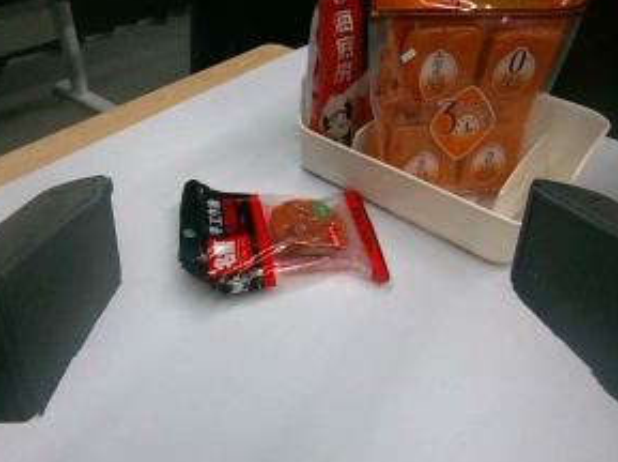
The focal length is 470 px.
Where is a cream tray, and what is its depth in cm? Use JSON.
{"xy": [565, 127], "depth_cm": 40.4}
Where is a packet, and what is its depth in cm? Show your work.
Pixel: (257, 238)
Edge pixels: (180, 234), (379, 247)
Apparent span = √((379 - 180)² + (247 - 234)²) = 199 px
Actual span ≈ 15.2 cm
Distance = focal length × actual span / apparent span = 470 × 15.2 / 199 = 35.9 cm
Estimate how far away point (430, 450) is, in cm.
25.7
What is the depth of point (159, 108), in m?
0.552
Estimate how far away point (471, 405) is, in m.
0.279
